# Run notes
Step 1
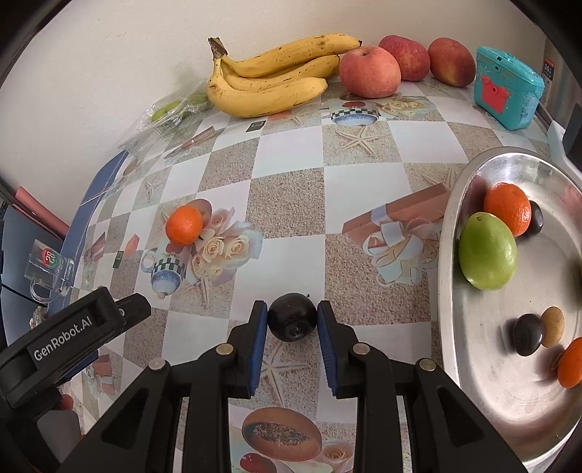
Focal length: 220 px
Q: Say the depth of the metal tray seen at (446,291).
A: 8.5 cm
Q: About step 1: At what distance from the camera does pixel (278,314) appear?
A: 11.5 cm
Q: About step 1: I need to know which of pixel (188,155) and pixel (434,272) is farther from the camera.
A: pixel (188,155)
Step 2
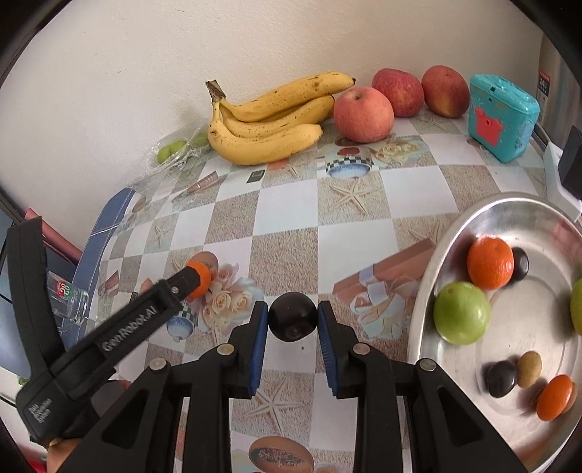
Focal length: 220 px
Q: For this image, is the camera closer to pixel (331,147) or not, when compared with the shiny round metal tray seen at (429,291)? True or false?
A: false
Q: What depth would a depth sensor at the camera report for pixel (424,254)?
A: 15.4 cm
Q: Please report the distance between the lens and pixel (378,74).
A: 21.7 cm
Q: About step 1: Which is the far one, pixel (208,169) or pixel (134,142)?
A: pixel (134,142)
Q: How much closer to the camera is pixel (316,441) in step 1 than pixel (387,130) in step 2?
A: 11.1 cm
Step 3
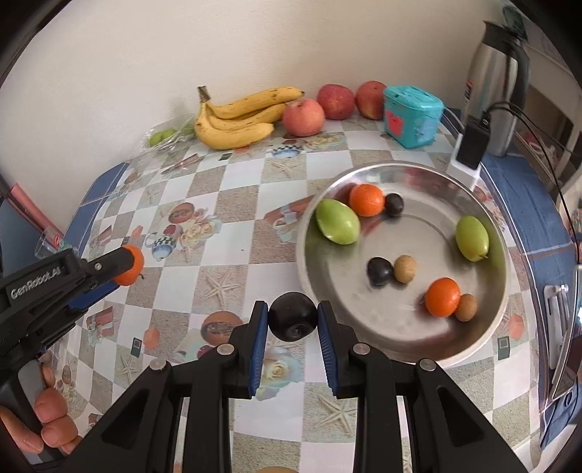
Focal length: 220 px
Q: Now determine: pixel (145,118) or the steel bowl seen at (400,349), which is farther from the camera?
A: pixel (145,118)
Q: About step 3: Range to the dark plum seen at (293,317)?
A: 11.3 cm
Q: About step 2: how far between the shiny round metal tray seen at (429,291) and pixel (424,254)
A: 5.2 cm
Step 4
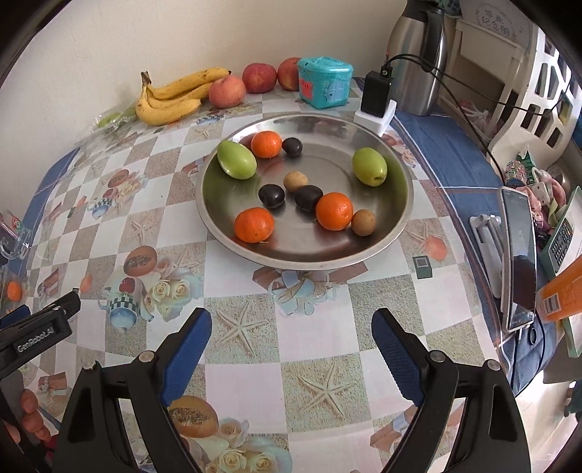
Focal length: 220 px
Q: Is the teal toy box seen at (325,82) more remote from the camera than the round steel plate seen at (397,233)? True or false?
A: true
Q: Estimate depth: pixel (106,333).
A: 17.6 cm
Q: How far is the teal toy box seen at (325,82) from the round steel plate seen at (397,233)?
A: 28.4 cm
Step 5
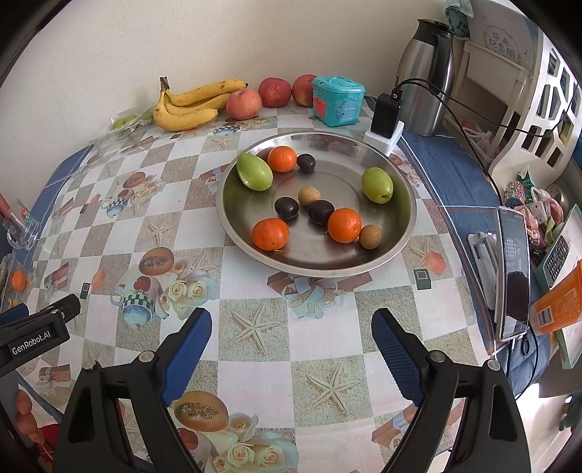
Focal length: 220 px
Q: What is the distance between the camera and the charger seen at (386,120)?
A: 28.0 cm
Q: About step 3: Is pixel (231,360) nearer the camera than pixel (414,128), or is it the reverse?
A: pixel (231,360)
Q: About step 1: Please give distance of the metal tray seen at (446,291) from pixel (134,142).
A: 48.1 cm
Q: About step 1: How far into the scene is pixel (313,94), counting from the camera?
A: 21.1 cm
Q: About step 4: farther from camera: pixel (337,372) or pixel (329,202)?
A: pixel (329,202)
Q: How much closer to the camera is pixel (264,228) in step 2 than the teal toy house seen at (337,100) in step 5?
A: 9.6 cm
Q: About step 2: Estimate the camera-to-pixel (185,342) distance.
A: 19.5 cm
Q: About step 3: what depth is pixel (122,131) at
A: 45.6 cm
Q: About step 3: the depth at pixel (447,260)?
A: 20.2 cm
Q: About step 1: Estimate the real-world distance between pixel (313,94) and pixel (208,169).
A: 14.9 cm
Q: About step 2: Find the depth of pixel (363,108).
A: 19.4 cm
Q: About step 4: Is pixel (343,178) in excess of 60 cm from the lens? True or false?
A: false
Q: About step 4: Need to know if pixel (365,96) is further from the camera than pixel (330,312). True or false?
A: true
